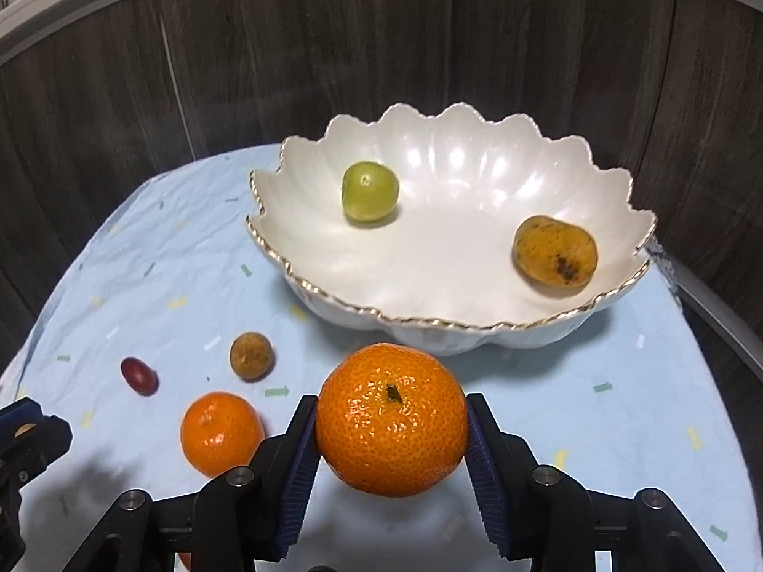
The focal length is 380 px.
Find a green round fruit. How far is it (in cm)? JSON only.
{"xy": [370, 192], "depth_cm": 27.9}
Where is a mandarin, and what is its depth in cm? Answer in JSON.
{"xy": [391, 419], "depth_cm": 9.3}
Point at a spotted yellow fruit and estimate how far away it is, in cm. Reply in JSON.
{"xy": [554, 250], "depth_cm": 22.2}
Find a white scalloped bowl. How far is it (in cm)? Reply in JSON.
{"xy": [324, 274], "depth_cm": 25.7}
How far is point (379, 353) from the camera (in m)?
0.108
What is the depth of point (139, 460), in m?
0.173
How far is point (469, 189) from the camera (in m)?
0.337
